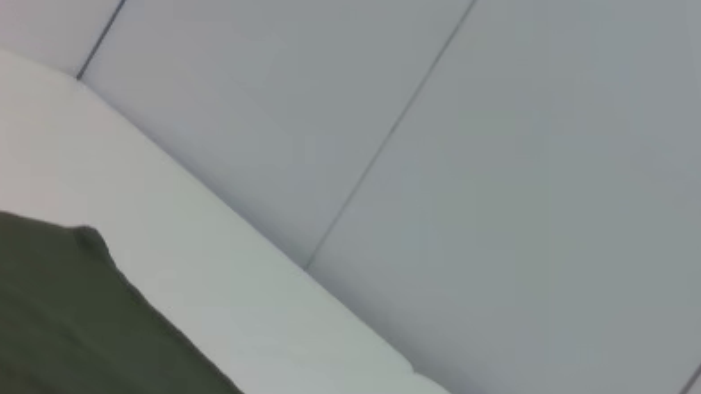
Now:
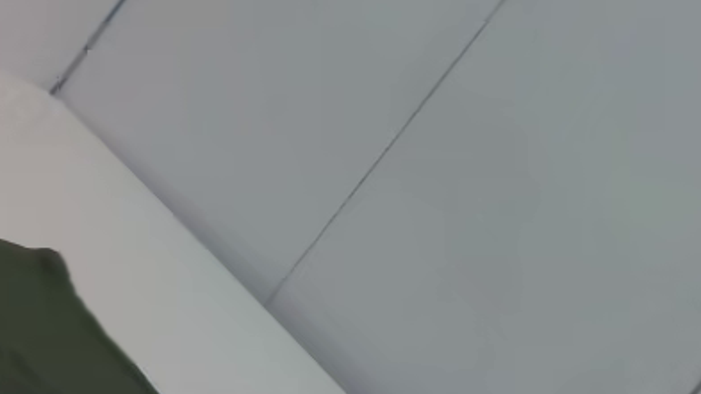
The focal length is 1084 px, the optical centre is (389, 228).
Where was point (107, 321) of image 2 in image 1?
[150, 292]
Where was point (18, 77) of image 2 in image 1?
[41, 64]
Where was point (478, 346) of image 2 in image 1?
[520, 288]
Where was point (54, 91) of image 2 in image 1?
[79, 76]
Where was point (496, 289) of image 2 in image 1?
[533, 230]
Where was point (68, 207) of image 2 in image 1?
[101, 186]
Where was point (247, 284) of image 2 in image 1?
[285, 248]
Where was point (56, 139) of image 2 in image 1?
[83, 122]
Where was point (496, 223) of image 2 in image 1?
[527, 164]
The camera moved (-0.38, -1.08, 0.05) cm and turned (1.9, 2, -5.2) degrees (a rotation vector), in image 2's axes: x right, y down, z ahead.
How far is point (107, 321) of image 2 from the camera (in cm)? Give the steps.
Match in image 1: (150, 292)
Lens distortion: small
With the camera's turn undone = (150, 292) rotated by (-1.9, -2, 5.2) degrees = (103, 305)
Disparity in y = 305 - 321 = -16 px
Pixels from centre = 305 - 228 = 77 px
Depth = (focal length * move down - pixels from centre * move ahead) / disparity = (1084 * (-1.08) - 77 * 0.05) / (-16) = (-1170.72 - 3.85) / (-16) = -1174.57 / (-16) = 73.4 cm
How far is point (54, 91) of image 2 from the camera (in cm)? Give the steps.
Match in image 1: (79, 76)
Lens distortion: small
With the camera's turn undone = (79, 76) rotated by (-1.9, -2, 5.2) degrees = (53, 82)
Disparity in y = 82 - 91 = -9 px, too small to triangulate
Estimated depth ≈ 123.6 cm
